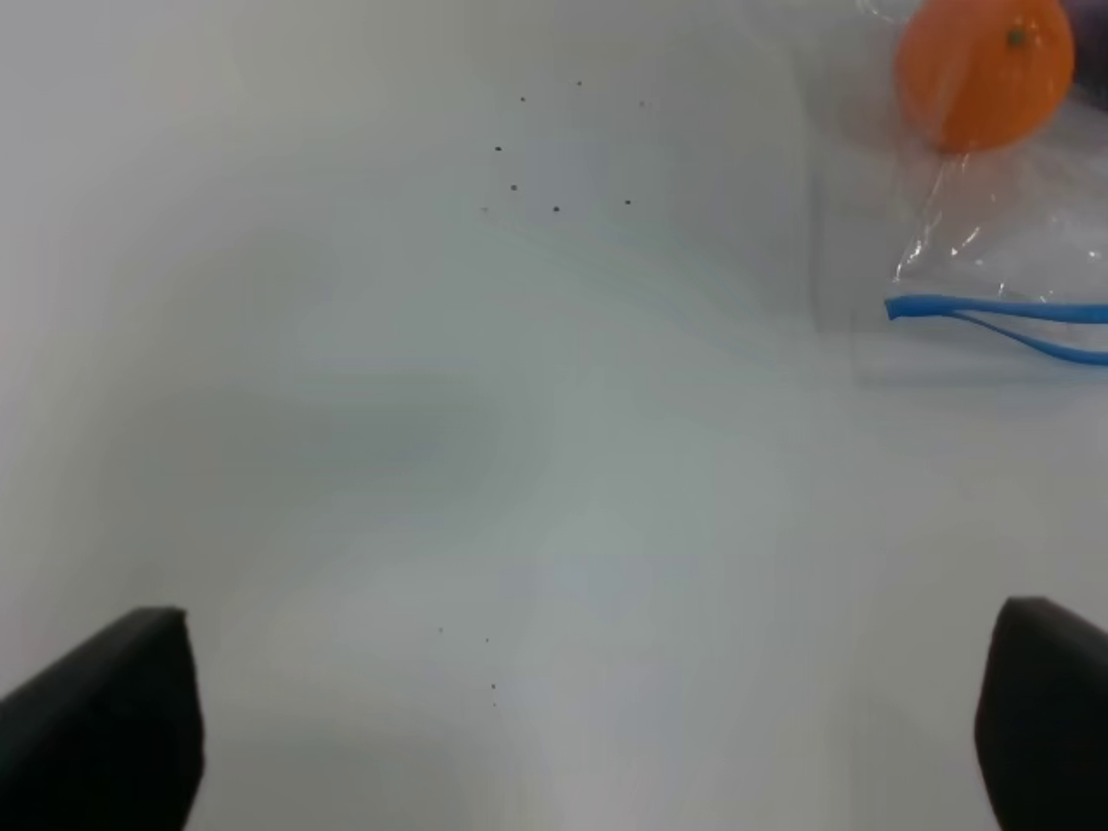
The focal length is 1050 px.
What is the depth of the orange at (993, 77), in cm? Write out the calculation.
True size ~ 8.4 cm
Edges: (895, 77), (1072, 77)
Size in the image = 1072 - 895 = 177 px
Distance = focal length * true size / size in the image = 1050 * 8.4 / 177 = 49.8 cm
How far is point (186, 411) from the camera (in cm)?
44.9
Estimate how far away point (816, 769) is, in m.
0.37
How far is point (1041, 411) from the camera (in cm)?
46.1
